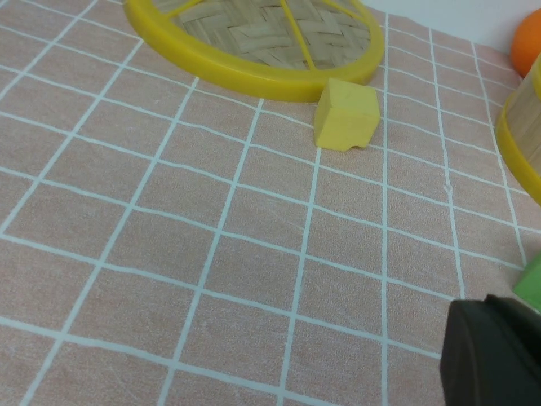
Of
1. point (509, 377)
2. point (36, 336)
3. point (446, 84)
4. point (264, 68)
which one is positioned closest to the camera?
point (509, 377)

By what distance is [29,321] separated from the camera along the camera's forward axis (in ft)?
0.720

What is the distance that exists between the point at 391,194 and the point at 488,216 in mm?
73

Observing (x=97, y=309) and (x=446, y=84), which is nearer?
(x=97, y=309)

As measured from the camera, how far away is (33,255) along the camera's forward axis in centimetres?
24.3

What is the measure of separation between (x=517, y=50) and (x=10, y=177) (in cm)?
45.0

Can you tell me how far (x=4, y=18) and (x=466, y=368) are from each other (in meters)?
0.387

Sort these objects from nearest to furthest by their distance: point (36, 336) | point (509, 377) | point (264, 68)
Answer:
point (509, 377), point (36, 336), point (264, 68)

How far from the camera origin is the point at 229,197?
0.305m

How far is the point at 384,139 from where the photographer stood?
38.1cm

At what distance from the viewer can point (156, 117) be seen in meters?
0.338

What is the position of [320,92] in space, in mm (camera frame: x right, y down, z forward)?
(37, -82, 379)

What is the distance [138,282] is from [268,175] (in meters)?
0.114

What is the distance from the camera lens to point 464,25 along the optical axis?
50.9 cm

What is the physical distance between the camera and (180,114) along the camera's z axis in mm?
346

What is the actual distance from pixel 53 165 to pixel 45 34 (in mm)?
134

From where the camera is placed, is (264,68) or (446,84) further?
(446,84)

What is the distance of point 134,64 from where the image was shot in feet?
1.213

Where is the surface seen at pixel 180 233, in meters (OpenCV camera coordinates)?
(-0.049, 0.016, 0.278)

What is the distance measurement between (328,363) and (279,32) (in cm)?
25.7

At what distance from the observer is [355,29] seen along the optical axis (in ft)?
1.427

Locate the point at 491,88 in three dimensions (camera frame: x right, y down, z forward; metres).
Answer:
(0.206, -0.106, 0.471)

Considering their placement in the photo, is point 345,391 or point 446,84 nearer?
point 345,391
